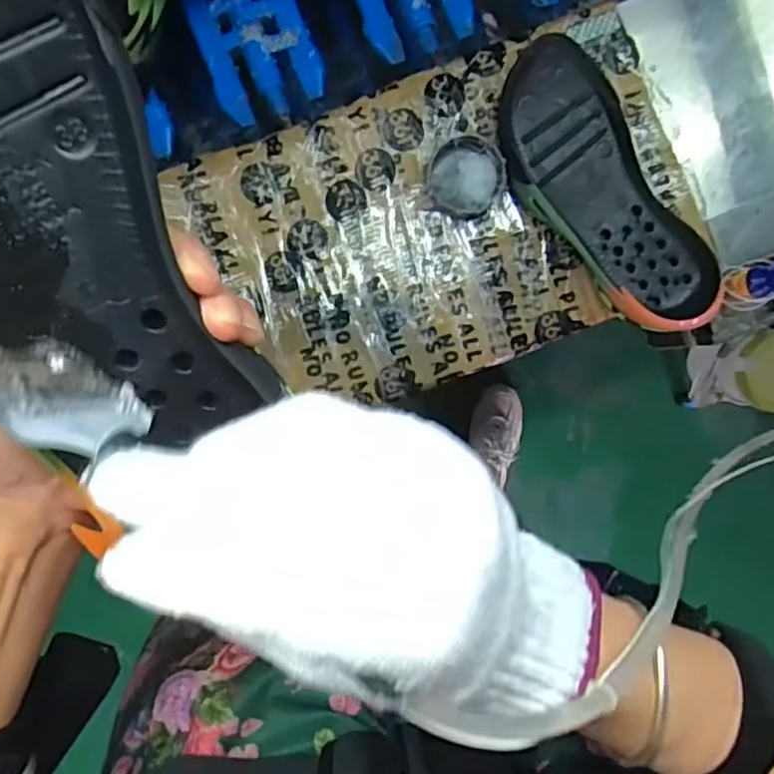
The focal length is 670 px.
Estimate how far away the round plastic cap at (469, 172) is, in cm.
54.0
